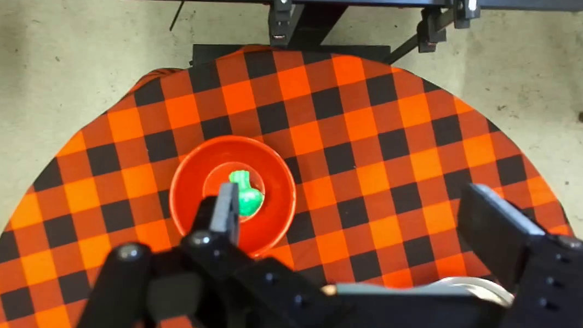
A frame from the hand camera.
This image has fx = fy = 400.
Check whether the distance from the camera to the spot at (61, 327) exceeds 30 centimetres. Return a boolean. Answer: true
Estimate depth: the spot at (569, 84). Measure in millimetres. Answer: 1376 millimetres
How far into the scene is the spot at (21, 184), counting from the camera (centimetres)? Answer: 131.1 centimetres
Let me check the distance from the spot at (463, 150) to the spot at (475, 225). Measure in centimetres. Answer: 48.2 centimetres
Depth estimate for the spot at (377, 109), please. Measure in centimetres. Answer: 58.8 centimetres
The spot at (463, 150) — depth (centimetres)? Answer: 59.8 centimetres
